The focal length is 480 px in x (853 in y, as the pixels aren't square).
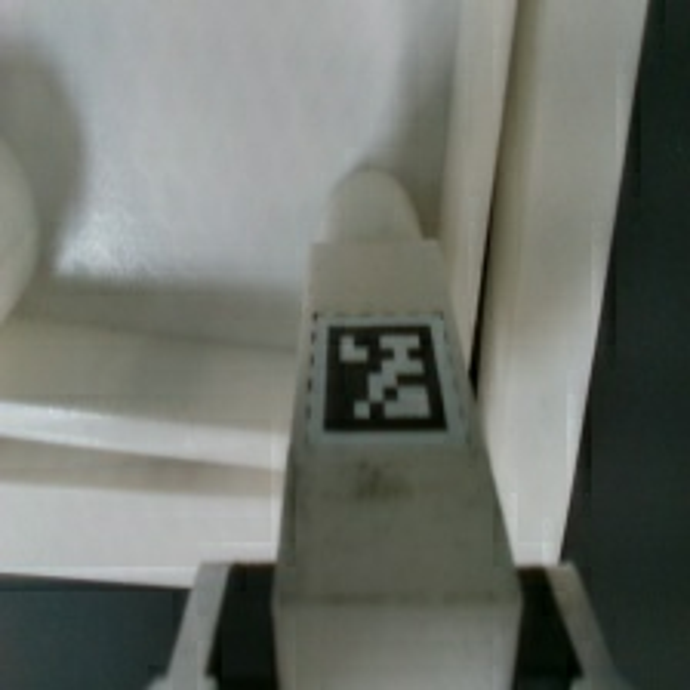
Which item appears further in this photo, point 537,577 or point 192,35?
point 192,35

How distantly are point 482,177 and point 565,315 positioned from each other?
0.029 metres

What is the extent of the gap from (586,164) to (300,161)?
0.073 metres

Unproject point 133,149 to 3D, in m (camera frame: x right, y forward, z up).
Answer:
(-0.061, 0.138, 0.030)

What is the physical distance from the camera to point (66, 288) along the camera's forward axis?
0.488 feet

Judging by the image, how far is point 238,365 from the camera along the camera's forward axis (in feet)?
0.488

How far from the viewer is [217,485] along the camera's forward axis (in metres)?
0.142

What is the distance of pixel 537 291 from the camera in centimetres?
12.0

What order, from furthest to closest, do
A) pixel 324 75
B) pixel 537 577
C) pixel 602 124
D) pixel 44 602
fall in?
pixel 44 602 > pixel 324 75 > pixel 602 124 > pixel 537 577

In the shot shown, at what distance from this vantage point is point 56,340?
0.486 feet

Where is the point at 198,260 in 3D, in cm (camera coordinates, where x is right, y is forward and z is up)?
(-4.5, 14.6, 1.3)

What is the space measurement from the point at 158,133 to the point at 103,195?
0.068ft

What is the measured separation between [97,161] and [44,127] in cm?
1.5

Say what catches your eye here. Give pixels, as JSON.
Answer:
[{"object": "leg", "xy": [389, 401]}]

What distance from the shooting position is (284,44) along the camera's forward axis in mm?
128

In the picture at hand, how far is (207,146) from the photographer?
137 mm

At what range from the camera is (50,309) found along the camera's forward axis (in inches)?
5.93

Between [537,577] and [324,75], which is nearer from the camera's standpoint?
[537,577]
